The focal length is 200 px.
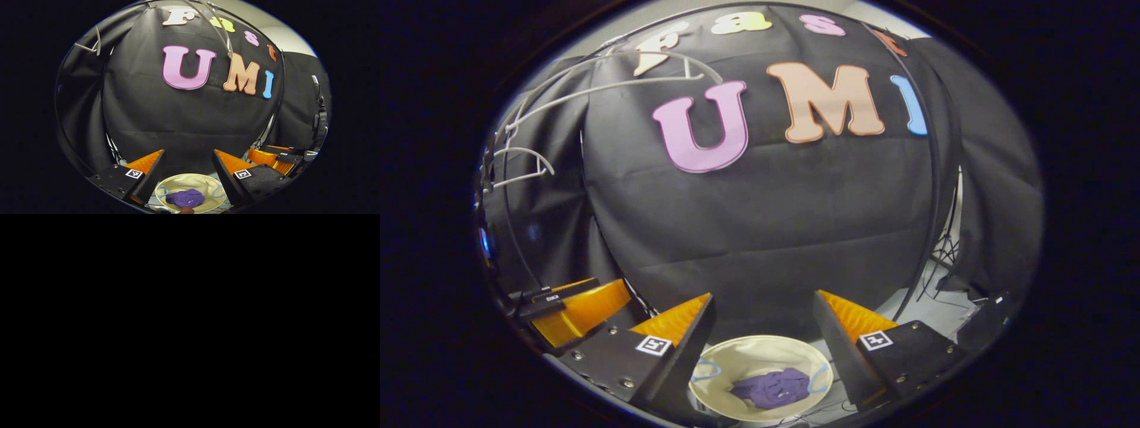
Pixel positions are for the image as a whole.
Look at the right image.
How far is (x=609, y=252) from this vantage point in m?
0.492

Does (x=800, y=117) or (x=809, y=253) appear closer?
(x=800, y=117)

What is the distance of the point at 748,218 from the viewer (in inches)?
21.79

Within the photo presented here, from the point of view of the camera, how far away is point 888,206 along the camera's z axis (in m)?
0.547

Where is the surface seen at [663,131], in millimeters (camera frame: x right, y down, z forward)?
(-300, -304, 468)

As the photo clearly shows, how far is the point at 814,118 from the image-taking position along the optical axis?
452 millimetres

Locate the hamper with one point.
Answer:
[742, 356]

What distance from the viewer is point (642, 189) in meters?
0.474

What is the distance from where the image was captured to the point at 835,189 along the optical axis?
533 millimetres

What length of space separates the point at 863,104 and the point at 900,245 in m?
0.600

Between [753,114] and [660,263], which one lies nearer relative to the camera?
[753,114]

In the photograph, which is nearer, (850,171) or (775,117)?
(775,117)

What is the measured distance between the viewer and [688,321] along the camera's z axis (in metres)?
0.098

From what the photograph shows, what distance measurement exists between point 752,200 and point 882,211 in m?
0.441

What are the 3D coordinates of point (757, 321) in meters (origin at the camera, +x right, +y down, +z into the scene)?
(-0.012, 0.469, 0.664)

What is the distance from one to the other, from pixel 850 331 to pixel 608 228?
25.78 inches

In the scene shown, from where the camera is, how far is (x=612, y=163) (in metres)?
0.462

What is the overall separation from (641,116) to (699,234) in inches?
19.67
